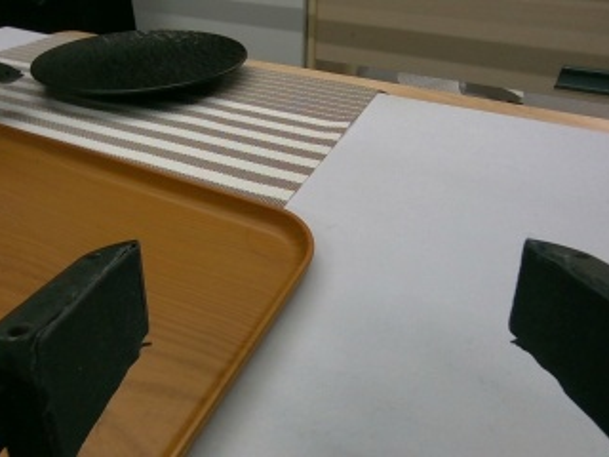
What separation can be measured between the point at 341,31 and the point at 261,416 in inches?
57.24

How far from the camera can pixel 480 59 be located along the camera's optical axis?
128.5cm

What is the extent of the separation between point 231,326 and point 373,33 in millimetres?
1396

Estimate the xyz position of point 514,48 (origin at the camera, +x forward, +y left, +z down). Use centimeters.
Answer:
(122.9, -61.8, -53.0)

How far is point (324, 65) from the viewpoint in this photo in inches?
59.40

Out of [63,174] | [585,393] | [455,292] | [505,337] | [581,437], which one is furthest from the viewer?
[63,174]

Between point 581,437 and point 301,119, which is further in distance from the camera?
point 301,119

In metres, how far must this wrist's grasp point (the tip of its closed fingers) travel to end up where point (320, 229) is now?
0.123

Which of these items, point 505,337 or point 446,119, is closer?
point 505,337

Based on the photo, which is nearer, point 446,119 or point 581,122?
point 446,119

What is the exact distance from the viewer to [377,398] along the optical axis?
0.156 m

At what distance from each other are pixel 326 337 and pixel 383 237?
0.077 meters

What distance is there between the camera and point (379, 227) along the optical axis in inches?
9.44

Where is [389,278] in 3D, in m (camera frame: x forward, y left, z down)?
(0.207, -0.042, 0.025)

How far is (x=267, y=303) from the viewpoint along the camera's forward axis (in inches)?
7.39

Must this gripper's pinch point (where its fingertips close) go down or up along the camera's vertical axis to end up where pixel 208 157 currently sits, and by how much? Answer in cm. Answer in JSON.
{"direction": "up", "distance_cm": 5.8}

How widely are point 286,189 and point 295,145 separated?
6.1cm

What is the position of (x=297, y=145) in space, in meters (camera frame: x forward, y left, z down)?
(0.315, 0.005, -0.063)

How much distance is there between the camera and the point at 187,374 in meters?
0.158

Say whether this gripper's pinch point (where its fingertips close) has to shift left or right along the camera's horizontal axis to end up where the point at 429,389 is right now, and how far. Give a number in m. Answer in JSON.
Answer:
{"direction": "right", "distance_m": 0.043}

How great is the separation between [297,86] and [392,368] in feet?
1.058

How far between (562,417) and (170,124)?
316 mm

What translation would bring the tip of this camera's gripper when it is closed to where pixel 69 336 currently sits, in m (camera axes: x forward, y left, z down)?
(-0.049, 0.043, 0.011)

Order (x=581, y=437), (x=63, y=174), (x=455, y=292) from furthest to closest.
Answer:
(x=63, y=174) > (x=455, y=292) > (x=581, y=437)

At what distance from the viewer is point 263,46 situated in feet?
4.872

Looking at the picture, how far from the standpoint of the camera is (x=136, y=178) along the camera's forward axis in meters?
0.259

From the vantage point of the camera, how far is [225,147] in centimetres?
30.9
